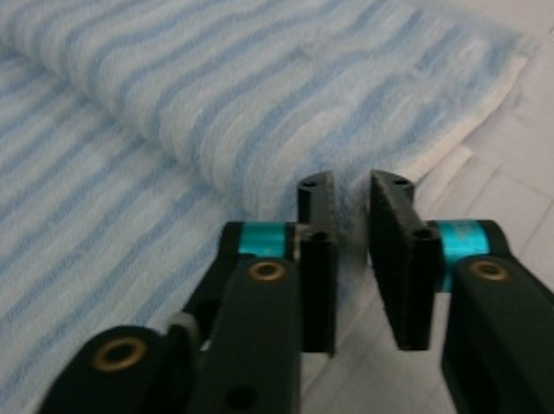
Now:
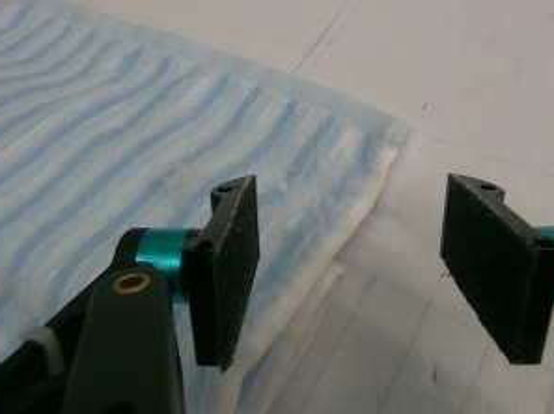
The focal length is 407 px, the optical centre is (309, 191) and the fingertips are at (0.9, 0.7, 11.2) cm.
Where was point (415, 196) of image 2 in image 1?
[541, 106]
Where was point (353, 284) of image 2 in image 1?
[476, 175]
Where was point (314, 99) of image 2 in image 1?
[440, 11]
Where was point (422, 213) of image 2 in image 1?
[549, 121]
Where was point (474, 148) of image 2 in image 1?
out of view
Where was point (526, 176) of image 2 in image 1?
out of view
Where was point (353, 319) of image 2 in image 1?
[475, 205]
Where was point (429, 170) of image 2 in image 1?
out of view
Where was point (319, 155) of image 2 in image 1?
[448, 54]
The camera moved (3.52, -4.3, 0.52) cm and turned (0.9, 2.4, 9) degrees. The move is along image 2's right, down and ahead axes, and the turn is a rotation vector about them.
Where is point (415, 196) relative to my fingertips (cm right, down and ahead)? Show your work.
Same point in image 1: (541, 106)
Lens distortion: small
With the camera's turn undone = (541, 106) rotated by (-0.9, -2.4, -9) degrees = (503, 81)
Disparity in y = 81 - 196 = -115 px
Pixels from centre = 81 - 191 = -110 px
Depth = (focal length · move down - pixels from centre · move ahead) / disparity = (407 · (-4.3) - (-110) · 0.52) / (-115) = (-1750.1 - (-57.2)) / (-115) = -1692.9 / (-115) = 14.7 cm
Right of the camera = (x - centre x) · depth / focal length = (415 - 309) · 14.7 / 407 = 3.8 cm
Down from the camera = (y - centre y) · depth / focal length = (196 - 191) · 14.7 / 407 = 0.2 cm
Offset = (right, down, depth) - fingertips = (3.8, 0.2, 14.7) - (0.9, 0.7, 11.2) = (2.9, -0.5, 3.5) cm
Is that point where the fingertips would close? no
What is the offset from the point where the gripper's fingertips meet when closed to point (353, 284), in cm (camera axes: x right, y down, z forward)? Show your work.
Same point in image 1: (476, 175)
Lens distortion: small
With the camera's turn undone = (476, 175) rotated by (-0.9, -2.4, -9) degrees = (452, 157)
Disparity in y = 157 - 284 = -127 px
Pixels from centre = 157 - 191 = -34 px
Depth = (focal length · move down - pixels from centre · move ahead) / disparity = (407 · (-4.3) - (-34) · 0.52) / (-127) = (-1750.1 - (-17.68)) / (-127) = -1732.42 / (-127) = 13.6 cm
Right of the camera = (x - centre x) · depth / focal length = (353 - 309) · 13.6 / 407 = 1.5 cm
Down from the camera = (y - centre y) · depth / focal length = (284 - 191) · 13.6 / 407 = 3.1 cm
Offset = (right, down, depth) - fingertips = (1.5, 3.1, 13.6) - (0.9, 0.7, 11.2) = (0.6, 2.4, 2.4) cm
Is that point where the fingertips would close? no
